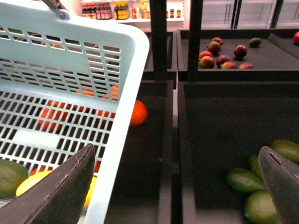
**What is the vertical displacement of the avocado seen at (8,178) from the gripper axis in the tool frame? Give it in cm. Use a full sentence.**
Relative to where the jaws point in the wrist view, the avocado seen at (8,178) is 19.2 centimetres down.

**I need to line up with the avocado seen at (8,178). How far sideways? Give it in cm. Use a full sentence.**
For the fingers to line up with the avocado seen at (8,178), the hand should shift 25.6 centimetres left.

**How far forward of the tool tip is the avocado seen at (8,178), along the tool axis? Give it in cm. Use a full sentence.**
In the pointing direction, the distance still to close between the jaws and the avocado seen at (8,178) is 14.4 centimetres.

